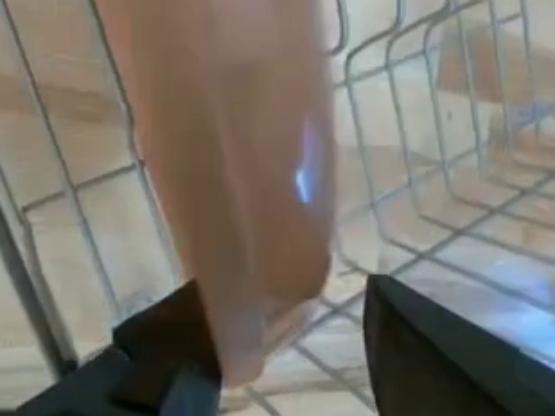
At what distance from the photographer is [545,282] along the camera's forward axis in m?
0.428

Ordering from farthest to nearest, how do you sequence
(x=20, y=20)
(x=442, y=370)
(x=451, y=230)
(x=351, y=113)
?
(x=451, y=230) → (x=351, y=113) → (x=20, y=20) → (x=442, y=370)

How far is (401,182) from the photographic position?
32.6 centimetres

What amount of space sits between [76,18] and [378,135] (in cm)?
16.5

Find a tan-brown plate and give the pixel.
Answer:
(236, 142)

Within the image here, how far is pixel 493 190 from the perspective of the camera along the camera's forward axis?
37.7 cm

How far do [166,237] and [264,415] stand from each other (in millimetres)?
109

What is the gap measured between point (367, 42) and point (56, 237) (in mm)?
181

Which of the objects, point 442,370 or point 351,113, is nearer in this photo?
point 442,370

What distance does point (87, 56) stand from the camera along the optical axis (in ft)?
0.704

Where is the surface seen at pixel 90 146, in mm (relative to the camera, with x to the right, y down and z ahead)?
(-73, -24, 220)

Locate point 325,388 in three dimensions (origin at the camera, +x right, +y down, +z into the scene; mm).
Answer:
(24, 95, 311)

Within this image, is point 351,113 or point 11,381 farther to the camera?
point 351,113

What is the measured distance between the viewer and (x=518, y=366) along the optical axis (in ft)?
0.236

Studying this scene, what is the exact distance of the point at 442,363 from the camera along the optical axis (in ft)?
0.245

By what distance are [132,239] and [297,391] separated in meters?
0.124

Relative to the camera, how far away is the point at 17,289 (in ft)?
0.683

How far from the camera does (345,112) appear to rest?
29.4cm
